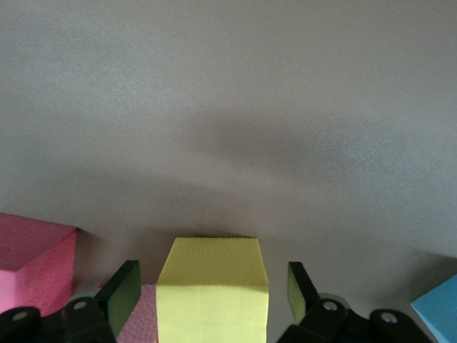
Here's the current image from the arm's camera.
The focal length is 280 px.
Tell me: right or left, which direction moves the gripper away from the pink block at (37,248)? right
Which one, the yellow foam cube at (211,291) or the light blue block at (437,306), is farther from the gripper's fingertips? light blue block
up or down in the image to move the gripper toward the pink block at (37,248)? up
